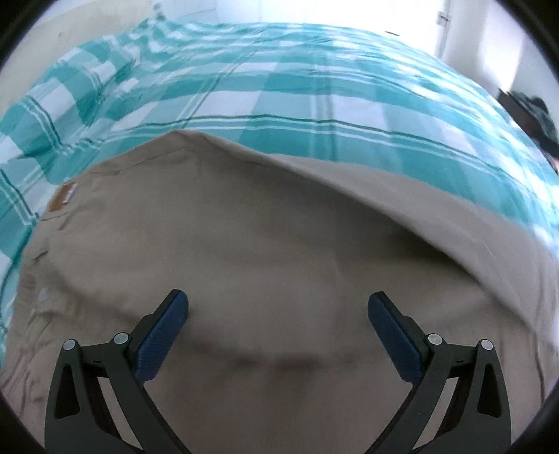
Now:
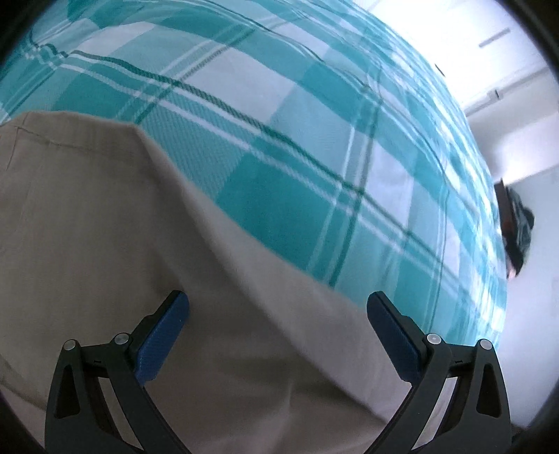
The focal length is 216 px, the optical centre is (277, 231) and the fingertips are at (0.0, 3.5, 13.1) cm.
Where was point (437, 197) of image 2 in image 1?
[413, 107]
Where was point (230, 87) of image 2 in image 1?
[221, 108]
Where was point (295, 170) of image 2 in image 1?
[278, 125]
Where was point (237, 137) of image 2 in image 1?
[235, 126]
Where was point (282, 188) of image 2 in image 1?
[273, 135]
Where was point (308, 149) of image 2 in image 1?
[282, 115]
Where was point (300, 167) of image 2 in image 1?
[280, 123]
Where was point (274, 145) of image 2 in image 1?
[259, 120]
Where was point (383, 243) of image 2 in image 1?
[371, 142]
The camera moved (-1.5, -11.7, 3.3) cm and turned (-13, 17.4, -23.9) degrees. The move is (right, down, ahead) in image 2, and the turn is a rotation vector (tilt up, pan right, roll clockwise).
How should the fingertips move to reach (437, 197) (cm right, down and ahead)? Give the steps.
Match in image 1: (413, 107)
Lens distortion: too large to triangulate
Estimated depth ≈ 23.9 cm
Right of the camera ≈ 22.5 cm
Down from the camera ≈ -4.8 cm
Offset = (right, down, depth) - fingertips = (22.5, -4.8, 23.9) - (0.0, 3.5, 13.1) = (22.5, -8.3, 10.8) cm
Is that point where the fingertips would close? no
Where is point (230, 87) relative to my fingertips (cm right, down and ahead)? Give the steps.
Match in image 1: (221, 108)
Lens distortion: too large to triangulate
Estimated depth ≈ 14.0 cm
Right of the camera ≈ -3.7 cm
Down from the camera ≈ -11.3 cm
Offset = (right, down, depth) - fingertips = (-3.7, -11.3, 14.0) - (0.0, 3.5, 13.1) = (-3.7, -14.8, 0.9) cm
Is that point where the fingertips would close? no
